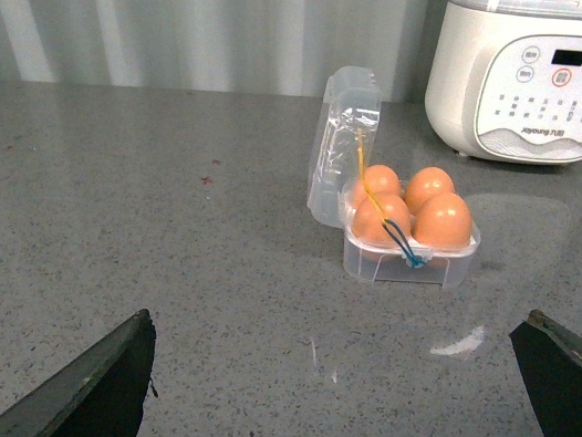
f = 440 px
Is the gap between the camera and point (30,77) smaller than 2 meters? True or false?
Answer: True.
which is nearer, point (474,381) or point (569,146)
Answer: Point (474,381).
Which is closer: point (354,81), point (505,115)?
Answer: Point (354,81).
